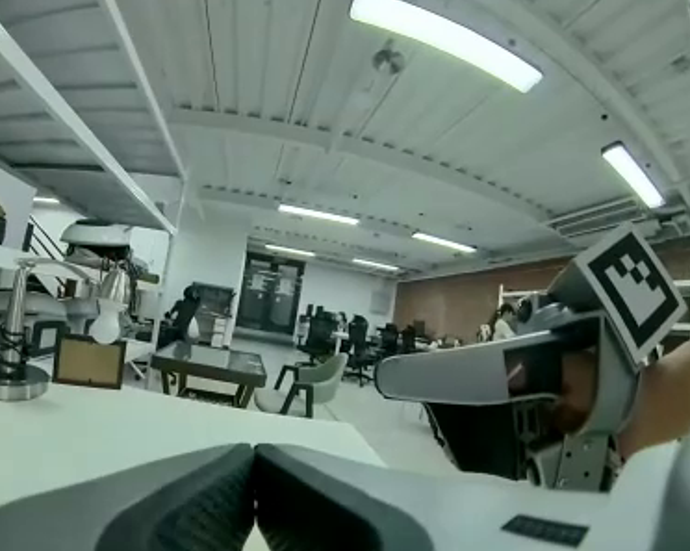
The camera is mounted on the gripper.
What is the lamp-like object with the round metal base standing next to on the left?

It stands next to a small brown framed object on the white table.

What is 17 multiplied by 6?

17 multiplied by 6 is 102.

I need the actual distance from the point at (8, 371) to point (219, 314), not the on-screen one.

approximately 161.1 inches

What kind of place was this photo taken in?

It was taken in a large indoor workspace with office chairs and long ceiling lights.

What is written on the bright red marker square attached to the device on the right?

The marker square isn't red; it is black and white with a blocky pattern and no readable writing.

